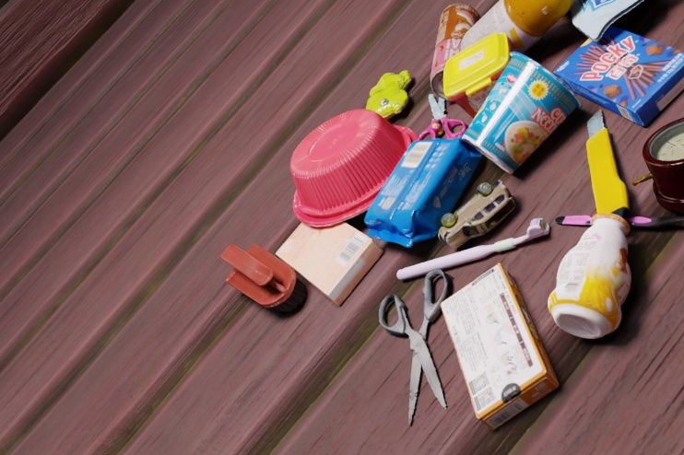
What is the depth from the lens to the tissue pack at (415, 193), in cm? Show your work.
Edge pixels: (457, 138), (388, 242)
Real size across the line of sight ≈ 14.6 cm
Size in pixels = sqrt((457 - 388)^2 + (242 - 138)^2) = 125 px
Focal length ≈ 850 px
Distance = focal length * real size / size in pixels = 850 * 14.6 / 125 = 99.3 cm
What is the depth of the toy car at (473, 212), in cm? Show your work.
Edge pixels: (447, 247), (506, 187)
Real size across the line of sight ≈ 8.9 cm
Size in pixels = sqrt((506 - 447)^2 + (247 - 187)^2) = 84 px
Distance = focal length * real size / size in pixels = 850 * 8.9 / 84 = 90.1 cm
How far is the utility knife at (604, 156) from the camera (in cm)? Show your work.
Edge pixels: (596, 112), (613, 213)
Real size across the line of sight ≈ 10.3 cm
Size in pixels = sqrt((613 - 596)^2 + (213 - 112)^2) = 102 px
Distance = focal length * real size / size in pixels = 850 * 10.3 / 102 = 85.8 cm
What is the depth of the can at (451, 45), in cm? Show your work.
Edge pixels: (470, 5), (432, 93)
Real size across the line of sight ≈ 12.9 cm
Size in pixels = sqrt((470 - 432)^2 + (93 - 5)^2) = 96 px
Distance = focal length * real size / size in pixels = 850 * 12.9 / 96 = 114.2 cm
